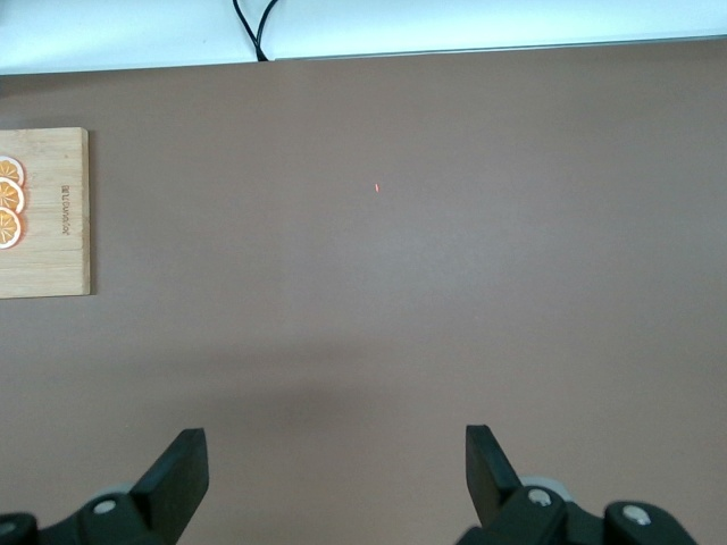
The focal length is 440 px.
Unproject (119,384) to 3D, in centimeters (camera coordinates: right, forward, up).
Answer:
(-34.8, 61.5, -15.5)

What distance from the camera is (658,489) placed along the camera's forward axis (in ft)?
1.94

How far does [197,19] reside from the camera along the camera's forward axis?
2.088ft

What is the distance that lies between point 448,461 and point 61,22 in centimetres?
84.2

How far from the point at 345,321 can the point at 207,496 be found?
12.18 inches

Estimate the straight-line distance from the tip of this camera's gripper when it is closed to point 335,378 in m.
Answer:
0.46

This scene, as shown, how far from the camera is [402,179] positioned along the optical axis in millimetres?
622

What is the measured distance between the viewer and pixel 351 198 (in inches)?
24.48

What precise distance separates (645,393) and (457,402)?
0.26 m

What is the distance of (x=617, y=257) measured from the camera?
2.001 feet

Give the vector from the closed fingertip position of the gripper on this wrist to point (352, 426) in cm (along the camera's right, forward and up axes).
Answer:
(-0.8, 44.2, -15.0)

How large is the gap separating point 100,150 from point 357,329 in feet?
1.49

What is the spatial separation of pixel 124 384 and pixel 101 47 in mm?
492

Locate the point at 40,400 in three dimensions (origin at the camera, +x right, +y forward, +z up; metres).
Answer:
(-0.462, 0.616, -0.179)

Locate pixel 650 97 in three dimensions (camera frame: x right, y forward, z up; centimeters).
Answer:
(40.4, 62.0, 25.3)

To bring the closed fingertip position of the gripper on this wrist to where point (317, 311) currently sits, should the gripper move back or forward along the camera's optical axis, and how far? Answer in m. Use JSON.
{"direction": "forward", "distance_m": 0.451}

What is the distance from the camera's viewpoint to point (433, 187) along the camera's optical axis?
0.62 metres

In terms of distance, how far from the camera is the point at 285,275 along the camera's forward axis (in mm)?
618

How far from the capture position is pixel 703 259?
607 millimetres

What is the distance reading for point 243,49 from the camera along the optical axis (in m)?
0.63

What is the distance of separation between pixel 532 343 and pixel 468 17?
47.2 cm

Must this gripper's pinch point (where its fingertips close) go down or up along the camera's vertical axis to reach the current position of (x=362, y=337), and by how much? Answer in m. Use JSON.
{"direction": "down", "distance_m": 0.028}

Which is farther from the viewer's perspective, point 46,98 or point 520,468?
point 46,98
